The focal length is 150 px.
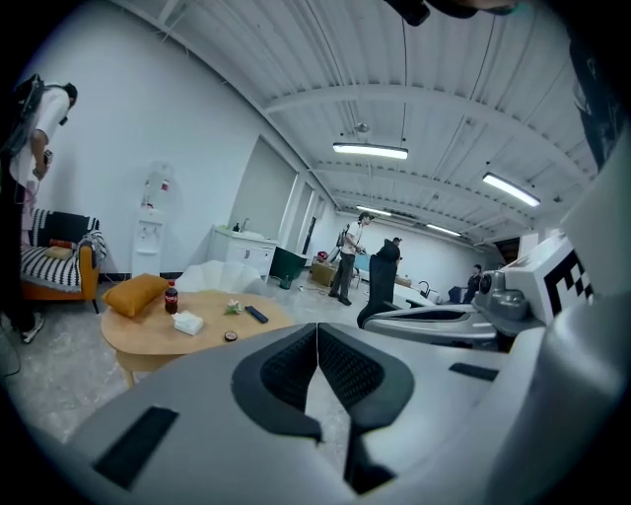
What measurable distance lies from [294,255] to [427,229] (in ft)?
14.718

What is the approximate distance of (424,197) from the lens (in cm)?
317.2

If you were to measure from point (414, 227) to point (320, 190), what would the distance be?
3328 millimetres

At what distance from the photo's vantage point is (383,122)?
1.575m

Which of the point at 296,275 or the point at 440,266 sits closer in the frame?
the point at 296,275

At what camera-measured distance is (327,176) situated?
12.833 ft

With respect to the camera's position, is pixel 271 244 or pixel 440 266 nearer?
pixel 271 244

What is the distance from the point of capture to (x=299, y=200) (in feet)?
11.895

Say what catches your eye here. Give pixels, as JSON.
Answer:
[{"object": "table", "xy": [148, 330]}]

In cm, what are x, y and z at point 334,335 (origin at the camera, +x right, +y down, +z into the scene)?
(1.2, 5.0, 8.2)

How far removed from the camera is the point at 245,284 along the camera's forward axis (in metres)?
1.461

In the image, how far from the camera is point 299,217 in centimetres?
400.9

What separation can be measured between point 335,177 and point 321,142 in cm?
139.3

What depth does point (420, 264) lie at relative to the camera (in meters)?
4.322

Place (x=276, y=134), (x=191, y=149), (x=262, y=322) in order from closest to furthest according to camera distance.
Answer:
(x=262, y=322) < (x=191, y=149) < (x=276, y=134)

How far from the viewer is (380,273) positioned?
48.32 inches

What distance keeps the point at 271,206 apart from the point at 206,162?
1.569m

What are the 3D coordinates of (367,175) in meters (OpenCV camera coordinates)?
(1.110, -1.643, 2.848)
